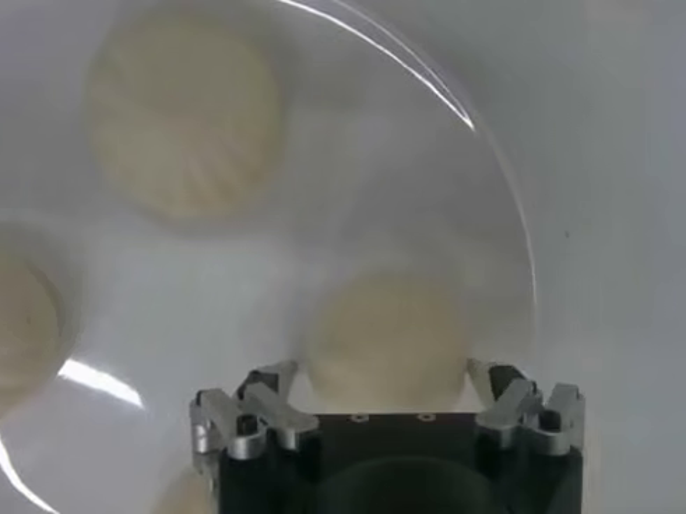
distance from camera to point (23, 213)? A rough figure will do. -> 23 centimetres
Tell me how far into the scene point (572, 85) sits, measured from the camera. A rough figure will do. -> 24 centimetres
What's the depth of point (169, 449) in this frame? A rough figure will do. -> 24 centimetres
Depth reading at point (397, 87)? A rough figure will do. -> 21 centimetres
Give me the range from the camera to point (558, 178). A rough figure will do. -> 25 centimetres
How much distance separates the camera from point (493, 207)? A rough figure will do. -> 23 centimetres
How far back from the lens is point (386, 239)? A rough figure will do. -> 23 centimetres
